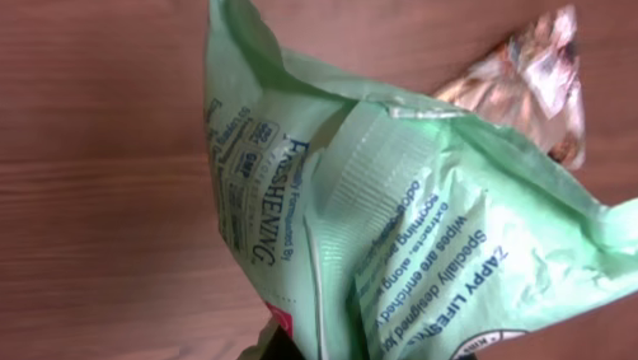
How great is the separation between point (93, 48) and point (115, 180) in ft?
0.325

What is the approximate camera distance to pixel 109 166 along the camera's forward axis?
327 mm

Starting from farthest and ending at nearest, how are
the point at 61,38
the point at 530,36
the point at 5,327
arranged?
1. the point at 530,36
2. the point at 5,327
3. the point at 61,38

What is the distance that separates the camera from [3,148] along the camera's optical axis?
311 millimetres

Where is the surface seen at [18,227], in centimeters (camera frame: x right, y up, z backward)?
(-22.5, -3.5, -32.1)

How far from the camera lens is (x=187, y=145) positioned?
335mm

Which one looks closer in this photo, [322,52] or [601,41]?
[322,52]

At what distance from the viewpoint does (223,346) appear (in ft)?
1.205

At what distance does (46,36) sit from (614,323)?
61.9 cm

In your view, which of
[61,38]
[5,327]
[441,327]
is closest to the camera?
[441,327]

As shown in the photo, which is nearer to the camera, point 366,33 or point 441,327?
point 441,327

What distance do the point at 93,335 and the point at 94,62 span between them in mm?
215

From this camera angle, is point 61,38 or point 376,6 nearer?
point 61,38

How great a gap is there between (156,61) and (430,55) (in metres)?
0.229

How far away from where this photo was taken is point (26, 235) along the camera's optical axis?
0.324 m

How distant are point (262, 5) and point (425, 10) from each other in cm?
14.2

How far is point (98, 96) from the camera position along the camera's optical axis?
1.041 feet

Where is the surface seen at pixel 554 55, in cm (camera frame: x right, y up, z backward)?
(22.1, 11.7, -36.9)

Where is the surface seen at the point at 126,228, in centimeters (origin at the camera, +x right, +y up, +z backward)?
(-15.2, -3.8, -33.6)

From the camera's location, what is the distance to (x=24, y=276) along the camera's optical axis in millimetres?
328

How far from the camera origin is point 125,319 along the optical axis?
13.68 inches

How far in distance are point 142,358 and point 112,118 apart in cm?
19.8

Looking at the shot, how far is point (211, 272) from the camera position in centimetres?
35.5
